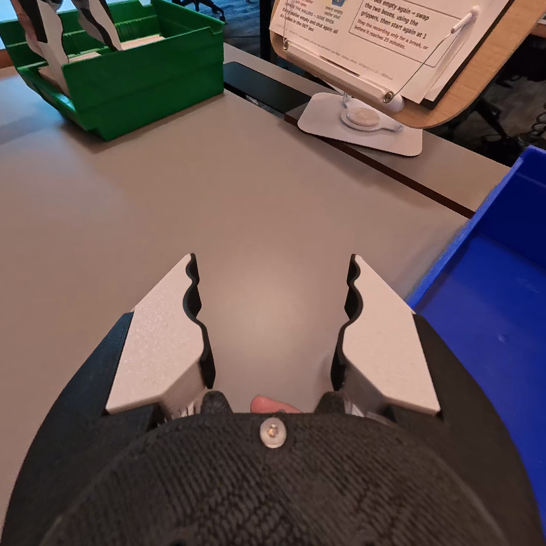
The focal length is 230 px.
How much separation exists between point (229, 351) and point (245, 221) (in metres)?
0.167

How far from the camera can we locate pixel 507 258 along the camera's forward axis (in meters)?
0.289

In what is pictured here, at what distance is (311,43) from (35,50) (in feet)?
1.290

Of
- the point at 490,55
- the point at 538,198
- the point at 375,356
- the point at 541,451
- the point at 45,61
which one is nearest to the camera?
the point at 375,356

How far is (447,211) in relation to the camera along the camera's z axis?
335 millimetres

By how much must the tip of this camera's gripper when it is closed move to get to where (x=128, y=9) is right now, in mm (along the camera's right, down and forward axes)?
(-278, -491, 287)

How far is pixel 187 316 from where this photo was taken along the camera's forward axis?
0.084 metres

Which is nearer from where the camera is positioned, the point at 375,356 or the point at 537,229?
the point at 375,356

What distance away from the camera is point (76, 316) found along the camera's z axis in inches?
9.09

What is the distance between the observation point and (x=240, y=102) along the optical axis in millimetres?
468

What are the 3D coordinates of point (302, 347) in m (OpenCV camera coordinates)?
(0.029, 0.074, 0.228)

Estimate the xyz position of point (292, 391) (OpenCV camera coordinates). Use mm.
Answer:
(17, 107, 207)

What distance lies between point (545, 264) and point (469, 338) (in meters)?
0.158

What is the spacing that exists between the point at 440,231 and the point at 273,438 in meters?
0.360

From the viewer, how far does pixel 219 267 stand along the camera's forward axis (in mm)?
269

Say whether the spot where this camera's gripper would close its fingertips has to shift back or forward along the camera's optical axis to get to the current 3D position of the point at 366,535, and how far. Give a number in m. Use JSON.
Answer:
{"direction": "back", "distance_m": 0.115}

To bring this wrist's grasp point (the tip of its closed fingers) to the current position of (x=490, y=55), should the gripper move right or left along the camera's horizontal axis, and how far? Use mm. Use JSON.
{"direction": "right", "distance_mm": 217}

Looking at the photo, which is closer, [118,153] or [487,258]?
[487,258]

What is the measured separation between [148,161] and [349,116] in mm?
369

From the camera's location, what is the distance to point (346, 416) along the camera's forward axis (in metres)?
0.052

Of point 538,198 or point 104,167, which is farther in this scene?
point 104,167

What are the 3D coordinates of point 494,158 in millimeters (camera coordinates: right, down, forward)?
(1552, -803, 1604)

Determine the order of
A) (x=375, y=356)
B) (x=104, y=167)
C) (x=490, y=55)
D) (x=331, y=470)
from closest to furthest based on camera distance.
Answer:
(x=331, y=470) < (x=375, y=356) < (x=490, y=55) < (x=104, y=167)

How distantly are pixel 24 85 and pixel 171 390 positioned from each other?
0.738m

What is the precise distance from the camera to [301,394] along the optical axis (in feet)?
0.678

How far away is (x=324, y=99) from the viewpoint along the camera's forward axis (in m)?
0.481

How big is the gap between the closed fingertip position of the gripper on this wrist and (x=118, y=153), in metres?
0.371
